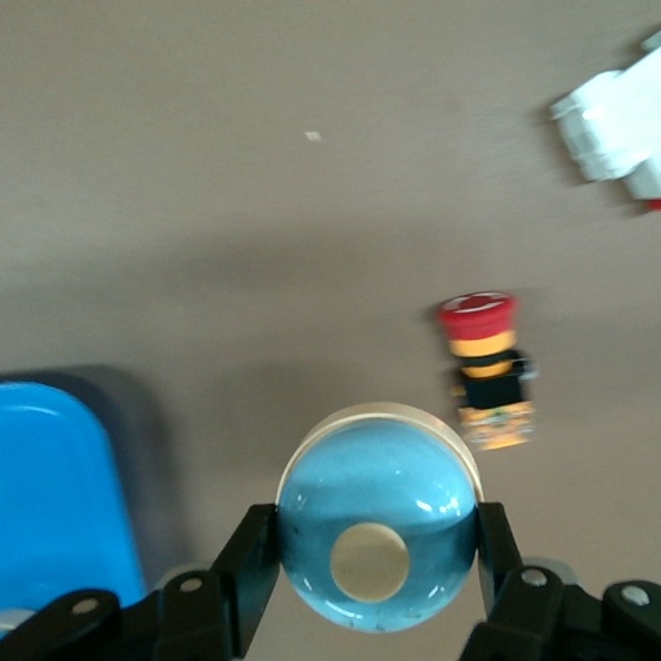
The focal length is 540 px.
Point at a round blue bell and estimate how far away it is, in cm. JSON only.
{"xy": [373, 541], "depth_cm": 13.2}
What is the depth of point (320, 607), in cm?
14.2
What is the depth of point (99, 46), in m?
0.252
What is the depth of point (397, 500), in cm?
13.6
